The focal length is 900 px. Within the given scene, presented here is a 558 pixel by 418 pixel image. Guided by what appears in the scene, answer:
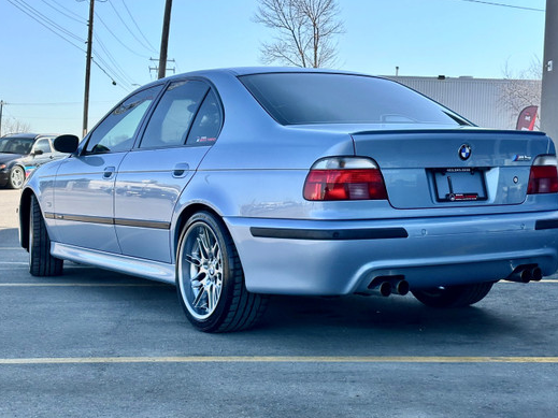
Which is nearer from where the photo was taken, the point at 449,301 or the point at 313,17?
the point at 449,301

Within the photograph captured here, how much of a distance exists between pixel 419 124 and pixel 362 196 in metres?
0.81

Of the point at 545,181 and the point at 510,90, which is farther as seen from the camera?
the point at 510,90

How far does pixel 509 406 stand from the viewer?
355cm

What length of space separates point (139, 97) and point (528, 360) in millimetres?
3243

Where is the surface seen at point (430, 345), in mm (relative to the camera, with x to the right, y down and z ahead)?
(790, 711, 4683)

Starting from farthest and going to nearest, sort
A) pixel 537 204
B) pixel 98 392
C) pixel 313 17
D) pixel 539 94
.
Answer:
pixel 539 94
pixel 313 17
pixel 537 204
pixel 98 392

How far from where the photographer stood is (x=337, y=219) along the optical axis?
421 centimetres

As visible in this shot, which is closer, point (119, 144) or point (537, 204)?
point (537, 204)

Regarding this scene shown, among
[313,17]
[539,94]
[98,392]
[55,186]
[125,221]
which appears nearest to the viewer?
[98,392]

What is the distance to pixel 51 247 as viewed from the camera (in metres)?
6.99

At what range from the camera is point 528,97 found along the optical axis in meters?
55.8

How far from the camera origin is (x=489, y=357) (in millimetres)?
4407

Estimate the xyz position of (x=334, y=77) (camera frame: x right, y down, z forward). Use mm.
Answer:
(345, -808, 5520)

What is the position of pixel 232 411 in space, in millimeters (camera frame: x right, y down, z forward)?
(-178, 781, 3483)

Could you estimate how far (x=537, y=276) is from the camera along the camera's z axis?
4777 mm

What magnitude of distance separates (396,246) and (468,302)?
1.68 m

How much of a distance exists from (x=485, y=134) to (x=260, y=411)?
1.98 metres

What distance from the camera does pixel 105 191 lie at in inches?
234

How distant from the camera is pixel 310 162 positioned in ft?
14.1

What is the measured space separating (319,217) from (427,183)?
1.99ft

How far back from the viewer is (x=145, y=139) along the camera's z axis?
5.78 metres

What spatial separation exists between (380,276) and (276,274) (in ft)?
1.67
